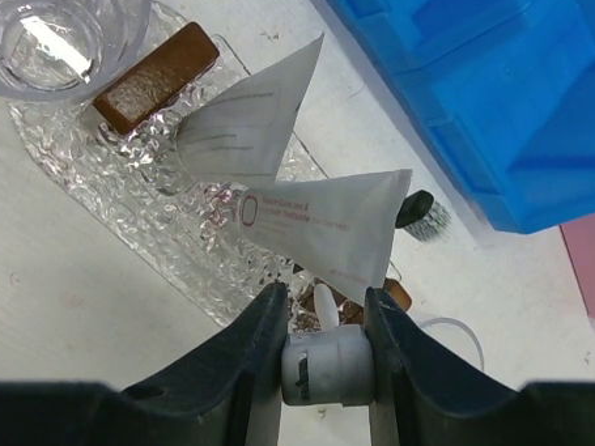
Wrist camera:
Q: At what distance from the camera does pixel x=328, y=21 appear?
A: 13.7in
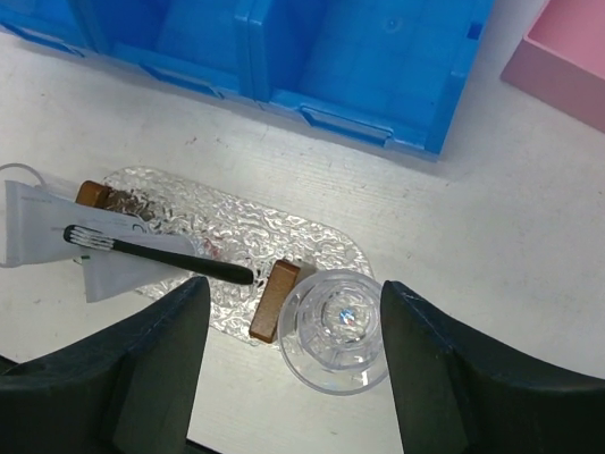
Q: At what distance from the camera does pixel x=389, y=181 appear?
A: 15.3in
